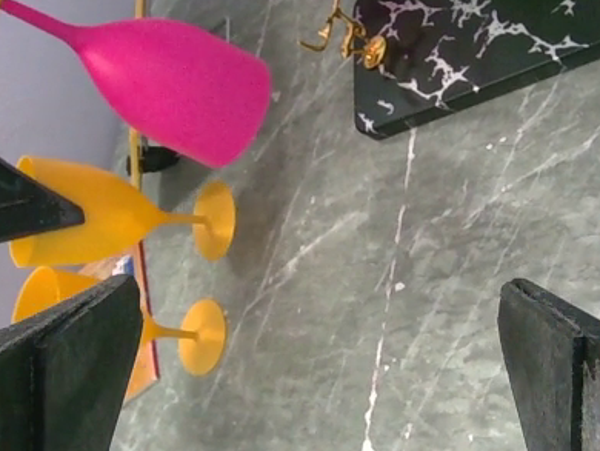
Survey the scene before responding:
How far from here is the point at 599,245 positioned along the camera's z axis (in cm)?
35.2

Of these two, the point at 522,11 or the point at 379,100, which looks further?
the point at 379,100

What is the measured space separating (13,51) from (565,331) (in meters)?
0.83

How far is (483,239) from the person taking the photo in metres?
0.41

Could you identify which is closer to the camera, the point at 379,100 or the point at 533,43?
the point at 533,43

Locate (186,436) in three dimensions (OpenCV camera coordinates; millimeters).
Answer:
(-107, 201, 589)

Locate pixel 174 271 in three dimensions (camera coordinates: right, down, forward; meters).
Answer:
(-0.135, 0.050, 0.671)

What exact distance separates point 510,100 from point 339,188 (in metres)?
0.16

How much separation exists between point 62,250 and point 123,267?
0.863 ft

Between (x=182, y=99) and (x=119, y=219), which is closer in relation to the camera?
(x=182, y=99)

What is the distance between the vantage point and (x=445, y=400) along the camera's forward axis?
402 millimetres

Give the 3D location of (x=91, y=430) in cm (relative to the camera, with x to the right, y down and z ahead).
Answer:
(-4.0, 4.0, 12.1)

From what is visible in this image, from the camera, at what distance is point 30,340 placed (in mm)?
100

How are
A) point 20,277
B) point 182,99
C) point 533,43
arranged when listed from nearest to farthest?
point 182,99
point 533,43
point 20,277

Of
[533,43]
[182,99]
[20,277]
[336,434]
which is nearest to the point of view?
[182,99]

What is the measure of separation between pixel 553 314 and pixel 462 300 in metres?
0.31

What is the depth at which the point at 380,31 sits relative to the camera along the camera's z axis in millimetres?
500

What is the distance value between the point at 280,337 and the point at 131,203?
0.17 meters

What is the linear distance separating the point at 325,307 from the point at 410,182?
0.12 metres

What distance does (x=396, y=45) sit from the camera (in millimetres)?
485

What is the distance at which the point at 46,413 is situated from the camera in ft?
0.33

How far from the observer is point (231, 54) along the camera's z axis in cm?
38.6

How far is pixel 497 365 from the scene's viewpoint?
1.251 feet
